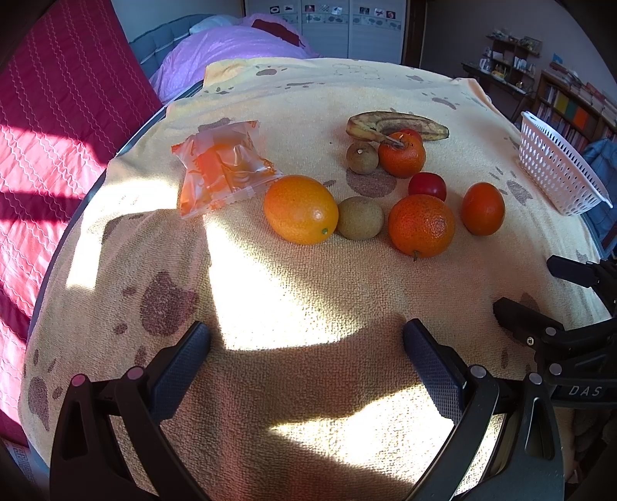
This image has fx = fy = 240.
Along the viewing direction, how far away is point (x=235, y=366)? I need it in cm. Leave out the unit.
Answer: 10.0
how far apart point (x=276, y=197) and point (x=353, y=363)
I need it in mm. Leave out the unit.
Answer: 93
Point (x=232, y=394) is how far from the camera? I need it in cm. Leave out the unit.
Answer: 9.2
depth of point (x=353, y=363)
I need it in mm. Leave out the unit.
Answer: 101
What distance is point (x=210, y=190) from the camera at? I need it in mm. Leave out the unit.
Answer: 135
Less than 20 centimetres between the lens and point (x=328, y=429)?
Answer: Yes.
